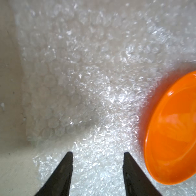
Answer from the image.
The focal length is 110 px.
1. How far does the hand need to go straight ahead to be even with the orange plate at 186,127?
~2.5 inches
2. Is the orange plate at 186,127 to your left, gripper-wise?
no
